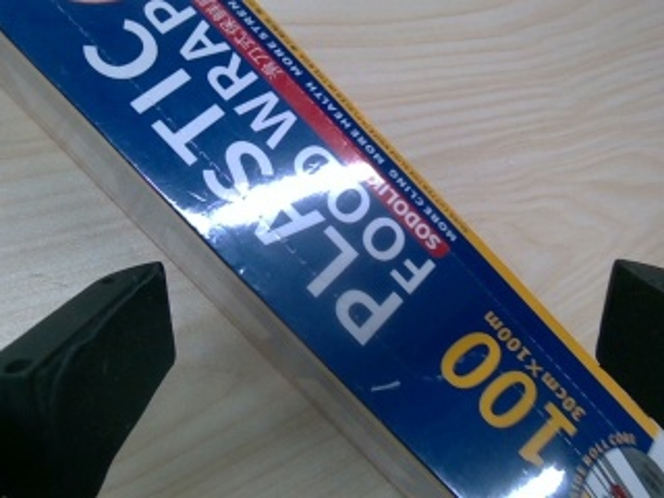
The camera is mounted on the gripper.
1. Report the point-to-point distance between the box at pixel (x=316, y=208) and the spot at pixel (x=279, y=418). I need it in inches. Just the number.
2.9
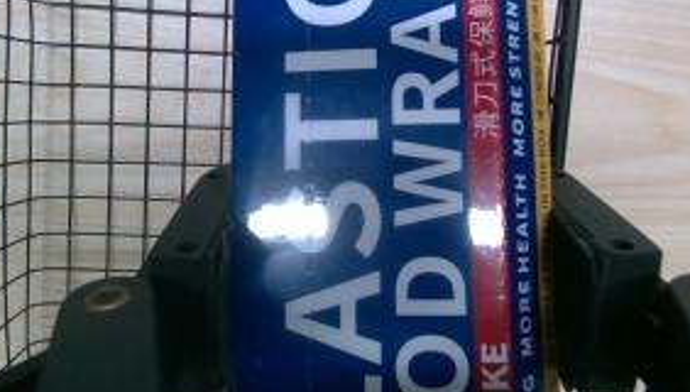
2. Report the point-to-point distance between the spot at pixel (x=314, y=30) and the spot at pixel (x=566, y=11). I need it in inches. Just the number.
2.6
